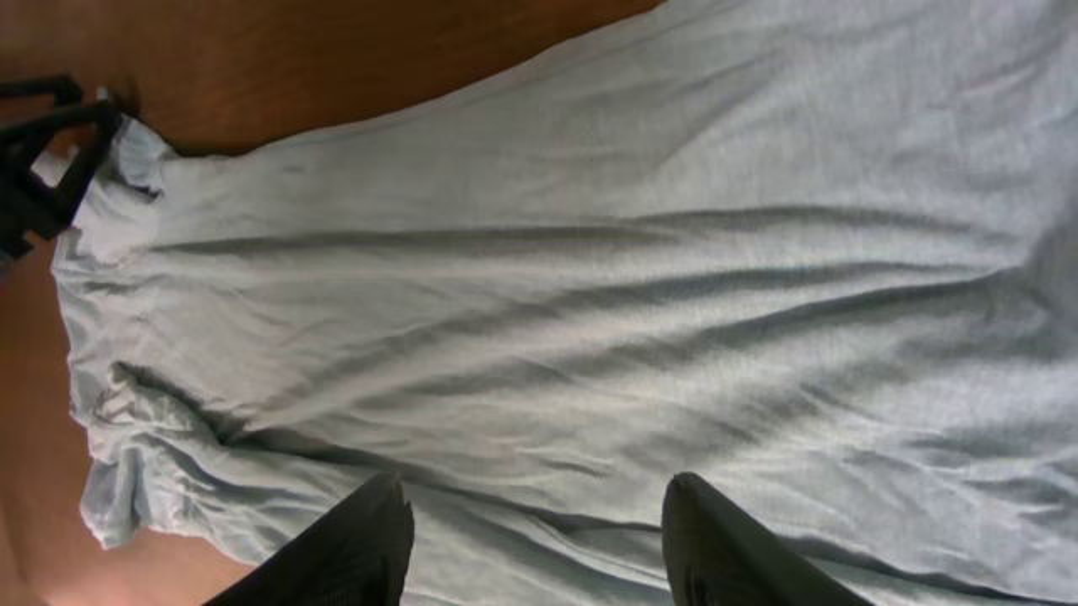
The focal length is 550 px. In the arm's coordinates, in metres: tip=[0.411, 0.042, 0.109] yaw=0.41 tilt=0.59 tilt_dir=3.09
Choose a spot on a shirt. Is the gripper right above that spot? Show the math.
Shirt: pixel (556, 288)
Going straight down, the gripper lands at: (704, 351)
Gap right in the picture ≈ -0.059 m
Gap up in the picture ≈ 0.017 m
Picture right, in the arm's axes = (cos(yaw), sin(yaw)) = (cos(0.41), sin(0.41)) = (0.917, 0.399)
Picture up, in the arm's axes = (-sin(yaw), cos(yaw)) = (-0.399, 0.917)
Move = gap right × picture right + gap up × picture up = -0.059 × (0.917, 0.399) + 0.017 × (-0.399, 0.917) = (-0.061, -0.008) m
New position = tip + move = (0.411, 0.042) + (-0.061, -0.008) = (0.350, 0.034) m
Distance to move = √((-0.061)² + (-0.008)²) = 0.062 m
Lined up (within 0.02 m)? 0.062 ≥ 0.02, so no
